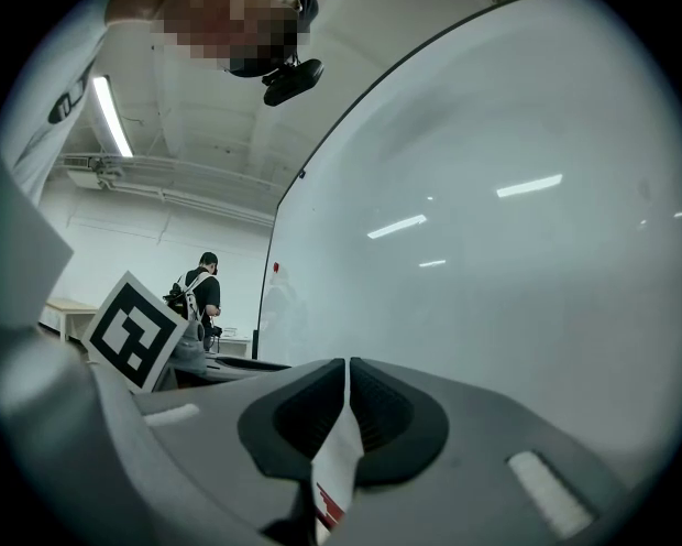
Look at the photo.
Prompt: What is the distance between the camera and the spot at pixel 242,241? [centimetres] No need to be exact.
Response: Approximately 268 cm.

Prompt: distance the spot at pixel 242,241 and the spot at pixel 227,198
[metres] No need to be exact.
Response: Approximately 0.82 m.

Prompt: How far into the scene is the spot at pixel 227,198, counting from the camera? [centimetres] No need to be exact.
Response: Approximately 245 cm.

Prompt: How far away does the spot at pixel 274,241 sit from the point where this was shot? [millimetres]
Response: Approximately 603 mm.

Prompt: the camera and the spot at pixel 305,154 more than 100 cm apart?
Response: Yep.

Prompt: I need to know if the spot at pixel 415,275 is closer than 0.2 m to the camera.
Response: Yep.

